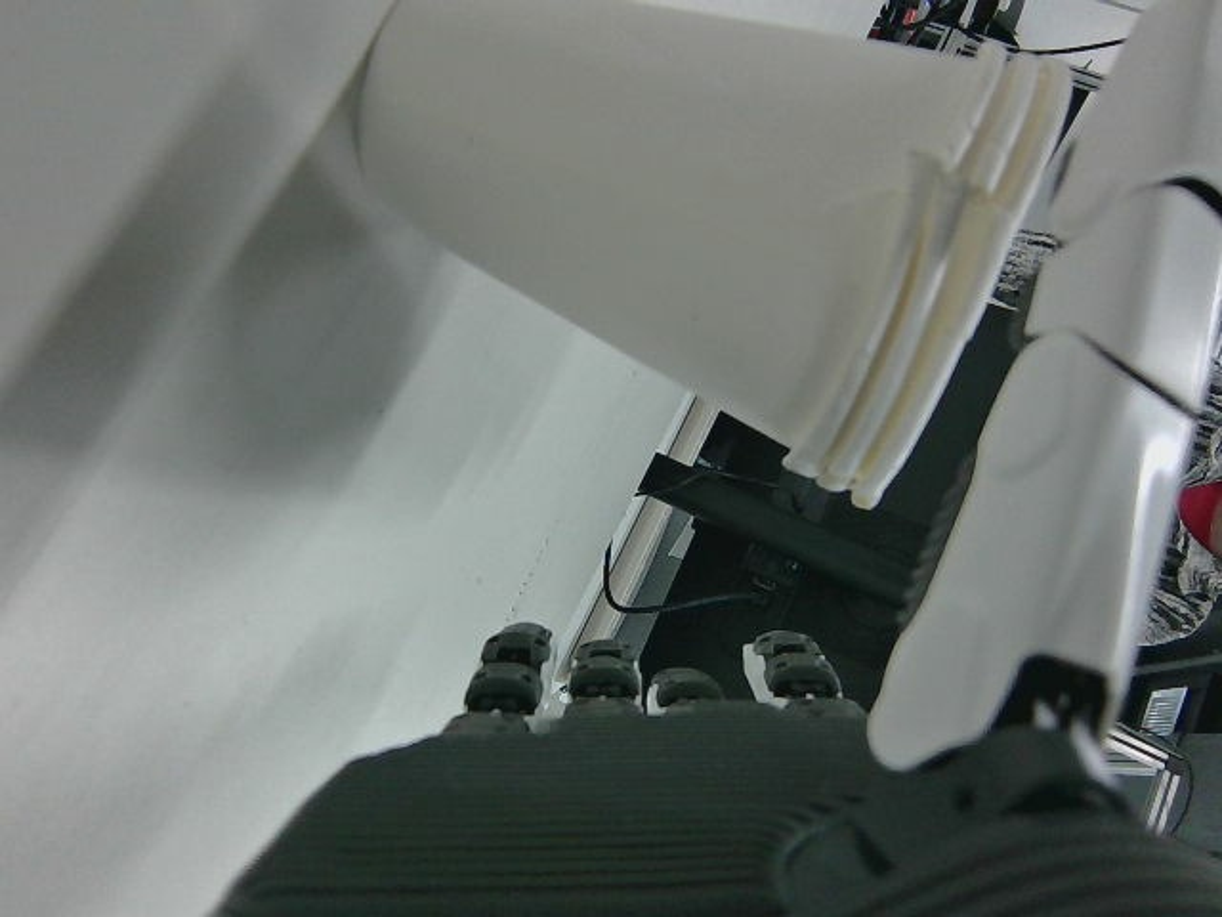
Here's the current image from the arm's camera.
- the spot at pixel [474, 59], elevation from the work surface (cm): 2.5
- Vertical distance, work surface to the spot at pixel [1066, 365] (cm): 12.4
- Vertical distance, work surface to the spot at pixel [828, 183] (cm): 9.1
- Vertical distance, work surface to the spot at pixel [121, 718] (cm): 0.0
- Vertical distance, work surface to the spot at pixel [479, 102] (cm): 2.9
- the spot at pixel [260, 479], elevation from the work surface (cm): 0.0
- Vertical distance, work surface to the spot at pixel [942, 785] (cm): 12.8
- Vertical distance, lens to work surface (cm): 11.0
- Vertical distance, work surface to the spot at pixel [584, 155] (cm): 5.1
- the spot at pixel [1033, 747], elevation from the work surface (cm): 13.3
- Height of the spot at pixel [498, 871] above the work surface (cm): 9.6
